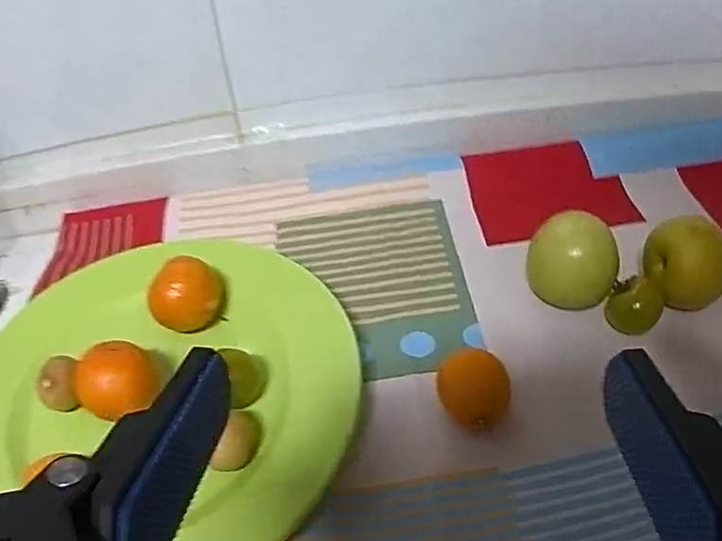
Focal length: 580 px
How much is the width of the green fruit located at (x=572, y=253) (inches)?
The green fruit located at (x=572, y=253): about 1.8in.
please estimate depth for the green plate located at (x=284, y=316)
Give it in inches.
Roughly 11.0in.
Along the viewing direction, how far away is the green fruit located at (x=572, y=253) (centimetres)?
27.5cm, roughly.
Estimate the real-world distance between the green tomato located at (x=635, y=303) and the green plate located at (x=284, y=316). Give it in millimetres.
I get 172mm.
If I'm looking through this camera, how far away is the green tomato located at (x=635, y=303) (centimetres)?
Looks like 26.2cm.
